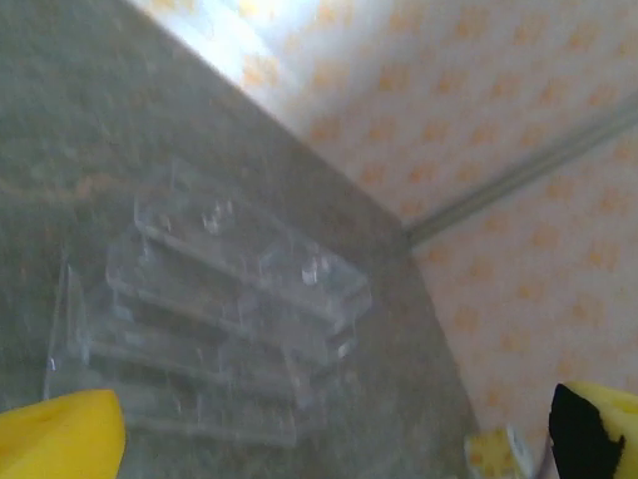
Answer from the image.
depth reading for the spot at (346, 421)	45.9 centimeters
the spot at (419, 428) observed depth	57.8 centimeters
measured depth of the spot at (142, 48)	49.1 centimeters
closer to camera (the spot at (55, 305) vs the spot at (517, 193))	the spot at (55, 305)
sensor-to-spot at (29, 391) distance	24.6 centimeters
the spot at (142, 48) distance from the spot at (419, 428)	51.4 centimeters
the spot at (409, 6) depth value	60.2 centimeters
